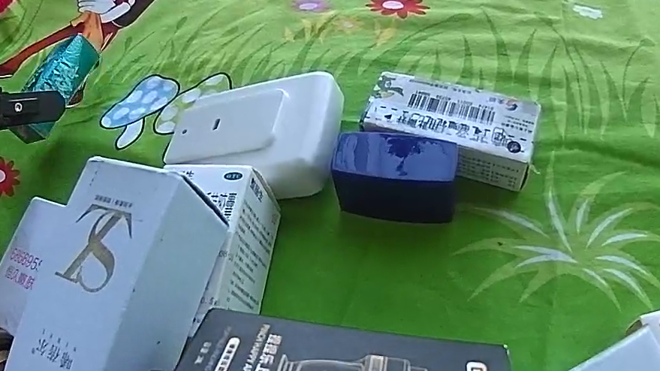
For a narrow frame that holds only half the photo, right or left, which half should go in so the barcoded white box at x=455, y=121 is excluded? left
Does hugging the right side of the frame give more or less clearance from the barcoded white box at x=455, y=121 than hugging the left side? less
